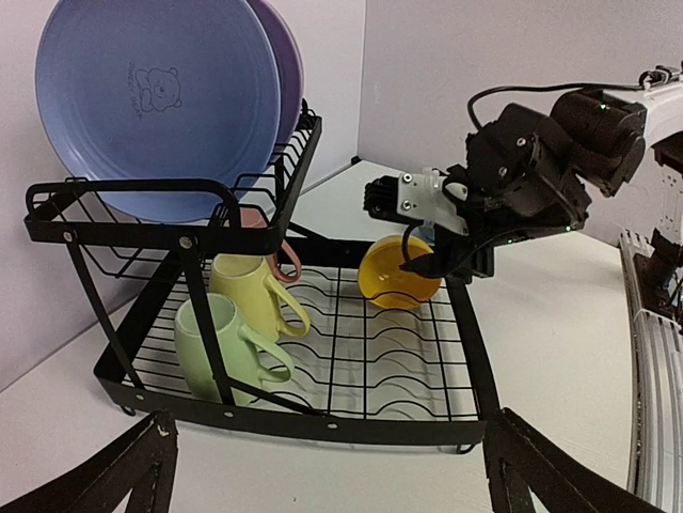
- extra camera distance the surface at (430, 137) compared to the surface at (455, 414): 507 millimetres.
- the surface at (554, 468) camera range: 59 millimetres.
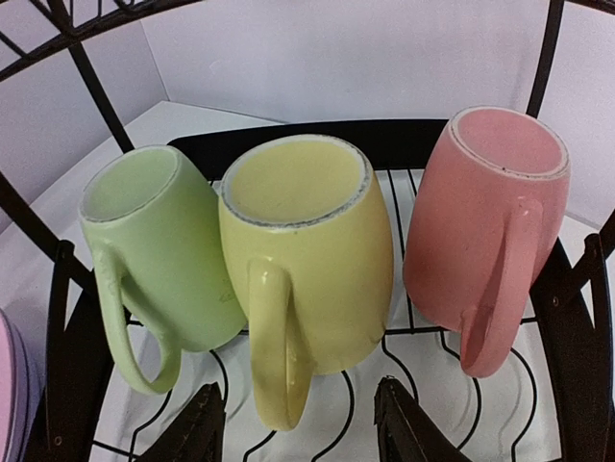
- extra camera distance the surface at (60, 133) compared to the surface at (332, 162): 286 millimetres.
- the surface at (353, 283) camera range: 119 millimetres.
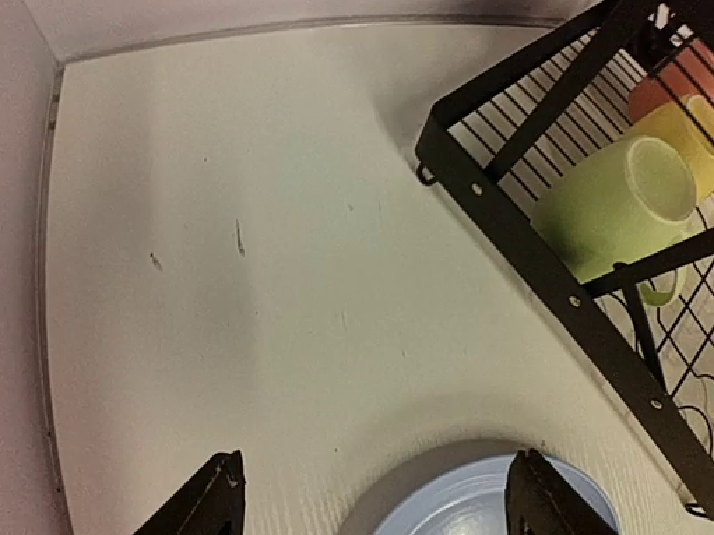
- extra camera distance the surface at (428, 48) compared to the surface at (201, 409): 95 millimetres.
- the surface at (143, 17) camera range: 349 millimetres.
